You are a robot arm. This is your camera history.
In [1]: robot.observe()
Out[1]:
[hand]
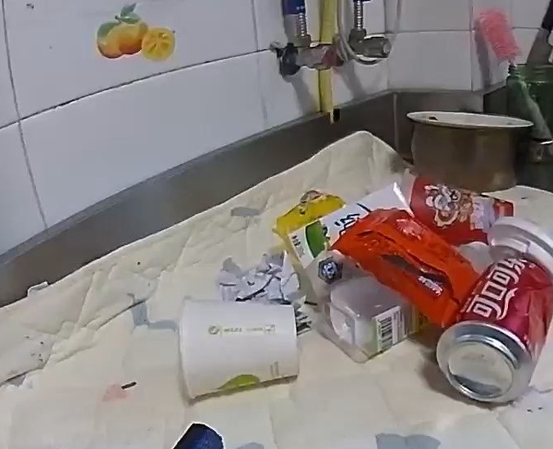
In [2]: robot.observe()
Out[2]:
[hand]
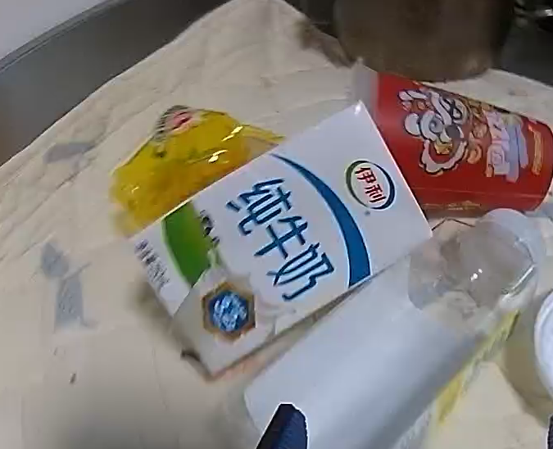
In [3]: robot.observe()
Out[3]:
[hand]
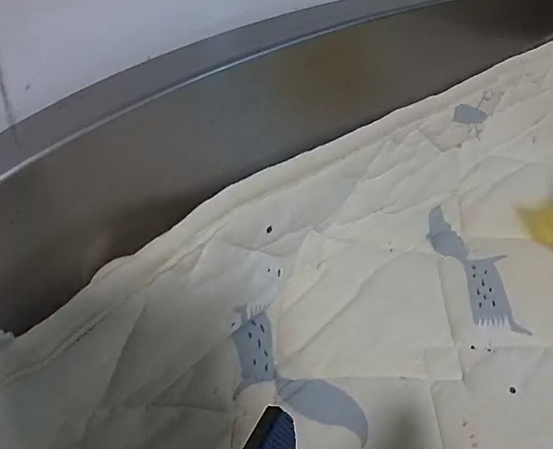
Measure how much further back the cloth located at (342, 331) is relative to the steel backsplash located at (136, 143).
5.7 cm
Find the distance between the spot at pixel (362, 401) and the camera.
18.5 cm
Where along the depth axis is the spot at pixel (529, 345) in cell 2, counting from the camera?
20.4 cm
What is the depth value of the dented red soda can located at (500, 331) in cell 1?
27.4 cm
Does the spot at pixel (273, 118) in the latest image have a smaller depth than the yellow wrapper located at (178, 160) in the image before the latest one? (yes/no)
yes
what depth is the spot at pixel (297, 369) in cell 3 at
19.8 cm
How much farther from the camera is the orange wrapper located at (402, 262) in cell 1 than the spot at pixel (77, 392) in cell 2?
12.6 cm
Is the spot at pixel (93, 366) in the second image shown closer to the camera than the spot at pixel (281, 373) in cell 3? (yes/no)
no
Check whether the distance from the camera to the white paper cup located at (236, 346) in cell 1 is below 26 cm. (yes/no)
no
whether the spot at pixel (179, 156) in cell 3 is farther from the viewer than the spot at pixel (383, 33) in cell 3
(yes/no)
no
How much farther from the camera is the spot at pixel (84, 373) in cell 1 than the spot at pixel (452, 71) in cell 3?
15.2 cm
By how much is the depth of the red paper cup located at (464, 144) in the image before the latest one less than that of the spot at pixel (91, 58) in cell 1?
22.9 cm
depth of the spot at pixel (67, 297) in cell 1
43.2 cm
